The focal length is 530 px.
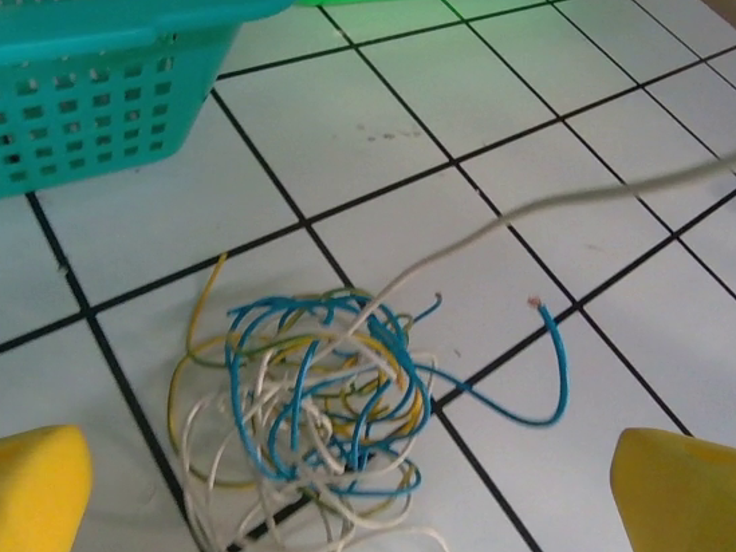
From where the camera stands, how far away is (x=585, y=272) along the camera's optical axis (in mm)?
282

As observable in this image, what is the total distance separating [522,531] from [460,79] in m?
0.257

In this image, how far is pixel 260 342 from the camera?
0.655 feet

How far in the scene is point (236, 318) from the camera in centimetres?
20.3

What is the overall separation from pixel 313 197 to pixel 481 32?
20.7cm

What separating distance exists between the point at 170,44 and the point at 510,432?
193 millimetres

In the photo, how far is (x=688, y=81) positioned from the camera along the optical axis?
0.421 m

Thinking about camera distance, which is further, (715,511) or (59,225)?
(59,225)

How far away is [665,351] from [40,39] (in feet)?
0.944

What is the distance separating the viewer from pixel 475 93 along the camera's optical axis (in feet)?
1.091

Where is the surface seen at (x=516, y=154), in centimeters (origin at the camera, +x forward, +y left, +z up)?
(31.4, -8.7, 7.1)

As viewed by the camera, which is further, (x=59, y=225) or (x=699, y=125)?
(x=699, y=125)

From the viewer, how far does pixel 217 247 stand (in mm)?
226

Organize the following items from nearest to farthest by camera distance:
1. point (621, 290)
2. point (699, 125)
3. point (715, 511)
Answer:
point (715, 511) → point (621, 290) → point (699, 125)

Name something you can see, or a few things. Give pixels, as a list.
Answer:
- cables (303,406)

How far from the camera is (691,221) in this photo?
1.085 feet

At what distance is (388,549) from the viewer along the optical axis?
187 mm

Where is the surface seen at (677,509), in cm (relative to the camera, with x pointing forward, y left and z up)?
(8.1, -4.6, -3.5)
